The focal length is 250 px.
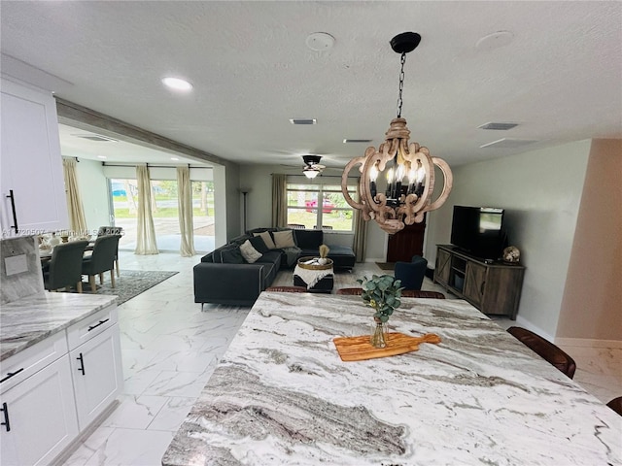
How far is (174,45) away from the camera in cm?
122

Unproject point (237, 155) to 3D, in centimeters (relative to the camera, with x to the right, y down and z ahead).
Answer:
(-149, -156, 509)

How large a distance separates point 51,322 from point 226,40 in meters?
1.91

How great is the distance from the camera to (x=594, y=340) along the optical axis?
3146mm

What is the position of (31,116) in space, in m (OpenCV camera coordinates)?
(-1.74, -0.73, 1.56)

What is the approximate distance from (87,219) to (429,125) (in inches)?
319

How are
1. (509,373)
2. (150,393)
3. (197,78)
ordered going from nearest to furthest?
1. (509,373)
2. (197,78)
3. (150,393)

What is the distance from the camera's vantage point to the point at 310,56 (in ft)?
4.26

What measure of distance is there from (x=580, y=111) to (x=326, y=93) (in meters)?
2.00

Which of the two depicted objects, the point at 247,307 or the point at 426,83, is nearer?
the point at 426,83

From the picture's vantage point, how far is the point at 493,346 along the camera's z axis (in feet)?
5.19

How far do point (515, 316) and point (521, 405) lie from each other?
3.41 metres

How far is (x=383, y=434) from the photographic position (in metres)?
0.97

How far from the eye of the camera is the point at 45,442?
1477 millimetres

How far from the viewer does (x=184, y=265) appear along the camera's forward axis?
614 cm

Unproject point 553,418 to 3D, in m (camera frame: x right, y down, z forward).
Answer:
(1.02, 0.79, 1.06)

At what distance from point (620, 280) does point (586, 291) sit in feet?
1.29

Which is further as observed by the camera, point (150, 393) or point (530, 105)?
point (150, 393)

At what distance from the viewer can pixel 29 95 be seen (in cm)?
155

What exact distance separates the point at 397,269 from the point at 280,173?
4296mm

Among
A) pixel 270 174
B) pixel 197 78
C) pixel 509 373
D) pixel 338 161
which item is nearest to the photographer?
pixel 509 373

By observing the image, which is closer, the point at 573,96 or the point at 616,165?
the point at 573,96

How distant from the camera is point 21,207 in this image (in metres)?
1.54
